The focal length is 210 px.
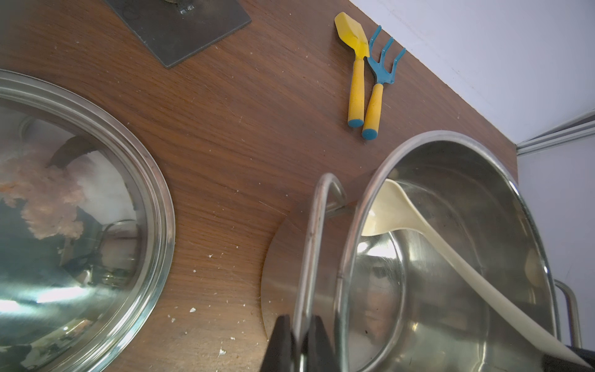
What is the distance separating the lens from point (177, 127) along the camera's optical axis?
9.72 inches

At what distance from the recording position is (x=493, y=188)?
0.193 metres

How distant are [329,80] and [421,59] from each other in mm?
287

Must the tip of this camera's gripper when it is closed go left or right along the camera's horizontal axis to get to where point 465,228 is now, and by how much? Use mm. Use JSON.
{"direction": "right", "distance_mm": 194}

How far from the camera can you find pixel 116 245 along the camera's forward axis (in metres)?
0.202

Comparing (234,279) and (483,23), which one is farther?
(483,23)

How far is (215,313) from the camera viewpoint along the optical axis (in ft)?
0.759

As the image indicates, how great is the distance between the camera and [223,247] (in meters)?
0.246

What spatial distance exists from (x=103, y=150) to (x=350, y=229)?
249 millimetres

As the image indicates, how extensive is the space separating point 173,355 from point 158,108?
24.9 cm

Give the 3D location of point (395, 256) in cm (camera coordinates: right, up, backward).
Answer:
(15.0, -8.9, -31.8)

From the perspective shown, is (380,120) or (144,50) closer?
(144,50)

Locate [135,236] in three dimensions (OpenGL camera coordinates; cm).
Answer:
(-16.4, -3.9, -21.0)

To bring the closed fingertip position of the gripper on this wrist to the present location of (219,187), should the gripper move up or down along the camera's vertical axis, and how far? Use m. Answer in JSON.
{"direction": "up", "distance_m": 0.059}

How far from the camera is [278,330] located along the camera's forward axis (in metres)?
0.080

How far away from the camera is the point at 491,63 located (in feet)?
1.573

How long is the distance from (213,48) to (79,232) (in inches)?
10.02

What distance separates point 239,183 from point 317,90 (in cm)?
21.0

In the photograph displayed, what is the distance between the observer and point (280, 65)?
33.3 cm

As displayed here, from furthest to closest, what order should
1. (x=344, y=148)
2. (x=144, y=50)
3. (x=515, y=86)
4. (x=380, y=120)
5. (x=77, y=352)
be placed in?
(x=515, y=86), (x=380, y=120), (x=344, y=148), (x=144, y=50), (x=77, y=352)

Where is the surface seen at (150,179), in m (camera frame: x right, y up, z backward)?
(-0.156, 0.015, -0.221)

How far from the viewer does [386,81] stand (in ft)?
1.344

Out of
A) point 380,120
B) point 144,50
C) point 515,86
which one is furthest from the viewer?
point 515,86

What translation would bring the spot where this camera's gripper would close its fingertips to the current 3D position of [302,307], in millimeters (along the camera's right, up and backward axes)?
(2, 9, 13)

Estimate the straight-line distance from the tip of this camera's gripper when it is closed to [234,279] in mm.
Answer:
174

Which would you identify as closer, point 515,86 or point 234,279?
point 234,279

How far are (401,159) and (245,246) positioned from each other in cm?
19.7
